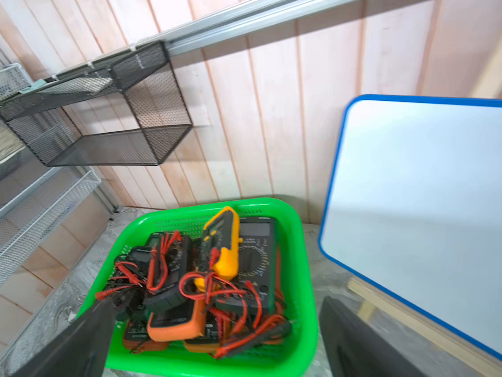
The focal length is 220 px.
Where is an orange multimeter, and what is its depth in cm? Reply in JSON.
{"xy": [179, 323], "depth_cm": 30.6}
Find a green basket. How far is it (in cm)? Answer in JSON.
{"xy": [270, 365], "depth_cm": 26.0}
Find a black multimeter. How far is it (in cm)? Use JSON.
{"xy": [257, 247], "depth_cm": 36.7}
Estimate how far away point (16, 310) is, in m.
0.542
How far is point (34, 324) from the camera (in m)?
0.524
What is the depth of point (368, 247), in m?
0.299
